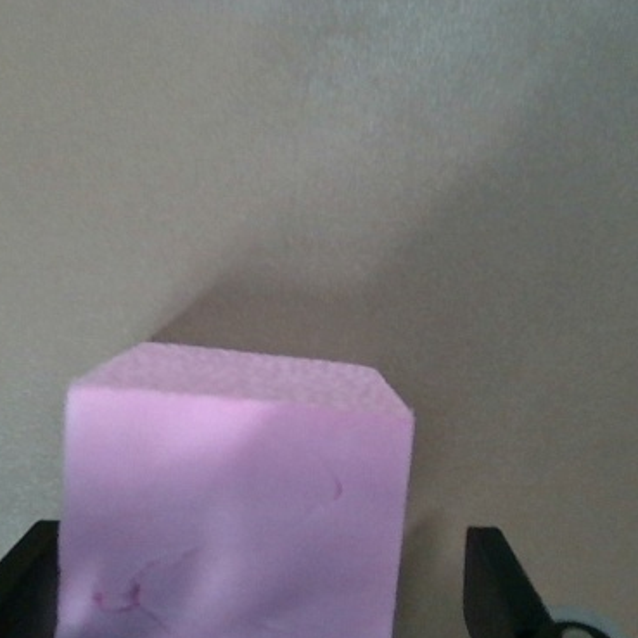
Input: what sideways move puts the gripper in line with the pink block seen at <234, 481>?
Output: 0.003 m to the left, more or less.
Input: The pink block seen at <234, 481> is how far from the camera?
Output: Depth: 0.114 m.
